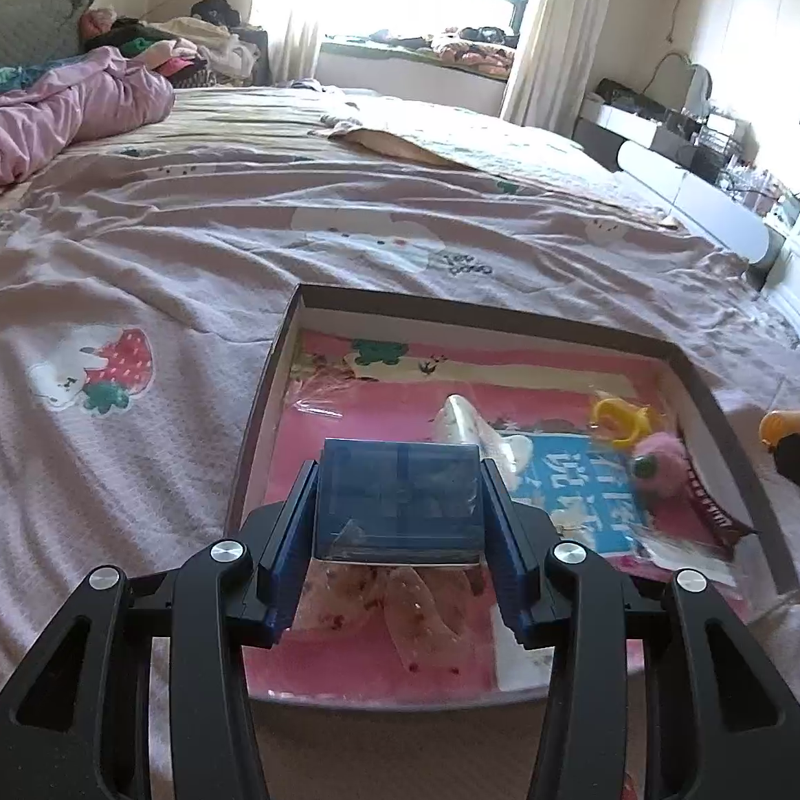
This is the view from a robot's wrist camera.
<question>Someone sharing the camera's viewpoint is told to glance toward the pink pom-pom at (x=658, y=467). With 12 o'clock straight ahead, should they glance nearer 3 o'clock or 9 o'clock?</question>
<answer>3 o'clock</answer>
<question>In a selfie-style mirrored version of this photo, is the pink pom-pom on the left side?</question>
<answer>Yes</answer>
